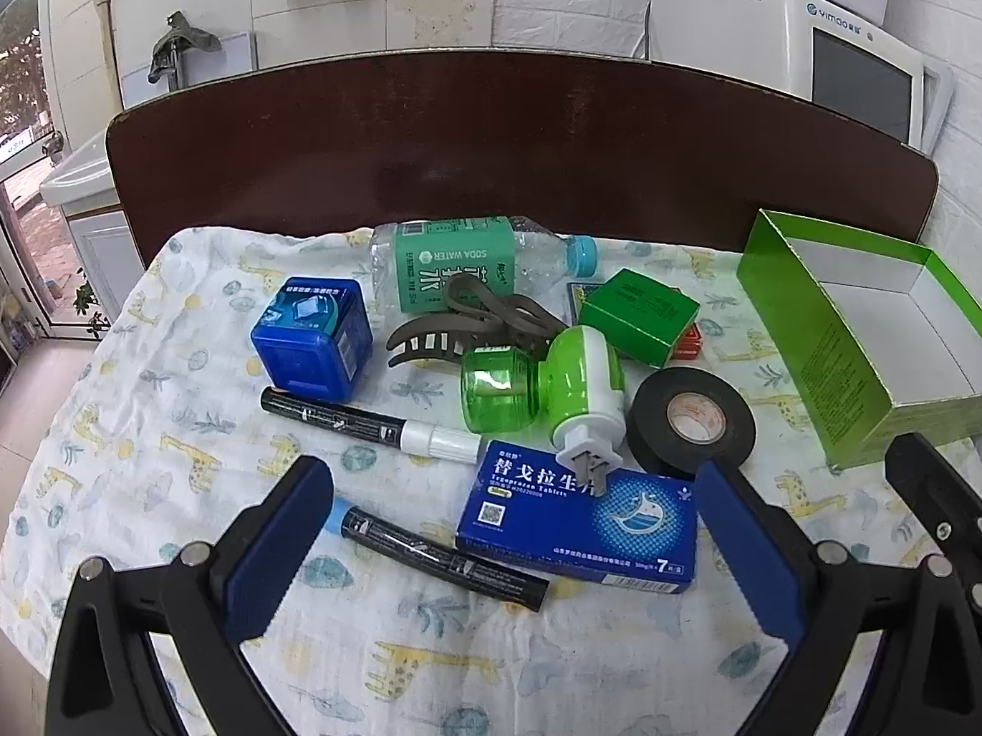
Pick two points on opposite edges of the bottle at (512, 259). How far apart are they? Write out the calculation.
True size ≈ 14.9 cm
Edges: (372, 270), (596, 254)
Size in the image = sqrt((596 - 372)^2 + (270 - 254)^2) = 225 px
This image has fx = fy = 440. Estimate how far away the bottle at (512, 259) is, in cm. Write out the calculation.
Depth = focal length * true size / size in the image = 440 * 14.9 / 225 = 29.1 cm
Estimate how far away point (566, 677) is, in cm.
13.9
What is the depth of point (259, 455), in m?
0.207
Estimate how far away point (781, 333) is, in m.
0.287
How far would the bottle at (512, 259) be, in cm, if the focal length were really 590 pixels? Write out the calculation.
Depth = focal length * true size / size in the image = 590 * 14.9 / 225 = 39.1 cm
